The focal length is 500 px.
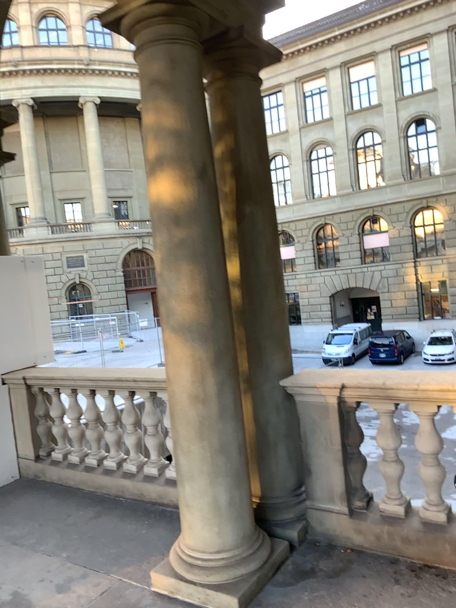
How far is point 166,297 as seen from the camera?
105 inches

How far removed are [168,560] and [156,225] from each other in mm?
1840

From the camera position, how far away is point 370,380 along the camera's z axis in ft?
9.43

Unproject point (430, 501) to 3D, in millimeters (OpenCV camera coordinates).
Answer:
(1120, 1125, 2779)

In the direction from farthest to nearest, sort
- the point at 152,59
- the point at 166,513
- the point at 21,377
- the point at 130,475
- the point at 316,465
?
the point at 21,377
the point at 130,475
the point at 166,513
the point at 316,465
the point at 152,59

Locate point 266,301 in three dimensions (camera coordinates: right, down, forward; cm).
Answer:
(25, 3, 319)

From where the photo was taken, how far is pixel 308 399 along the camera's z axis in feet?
9.96

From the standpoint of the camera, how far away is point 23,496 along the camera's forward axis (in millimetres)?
4230

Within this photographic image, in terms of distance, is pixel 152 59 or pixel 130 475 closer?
pixel 152 59

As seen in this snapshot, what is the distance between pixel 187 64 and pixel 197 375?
5.42 feet

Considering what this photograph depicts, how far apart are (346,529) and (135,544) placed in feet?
4.39

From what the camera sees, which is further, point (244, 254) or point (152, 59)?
point (244, 254)

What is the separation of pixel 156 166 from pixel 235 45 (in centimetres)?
100

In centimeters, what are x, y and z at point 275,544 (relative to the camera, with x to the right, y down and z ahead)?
(28, 141, 288)

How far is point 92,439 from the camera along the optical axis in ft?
14.2

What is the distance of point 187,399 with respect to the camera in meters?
2.66

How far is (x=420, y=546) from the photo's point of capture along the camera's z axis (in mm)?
2748

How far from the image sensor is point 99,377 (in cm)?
414

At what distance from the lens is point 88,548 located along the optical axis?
10.7 ft

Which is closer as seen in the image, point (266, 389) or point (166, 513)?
point (266, 389)

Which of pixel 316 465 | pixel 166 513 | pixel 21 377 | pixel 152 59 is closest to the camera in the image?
pixel 152 59

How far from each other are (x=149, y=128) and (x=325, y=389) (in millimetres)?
1767

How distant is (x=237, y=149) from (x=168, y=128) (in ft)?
2.24
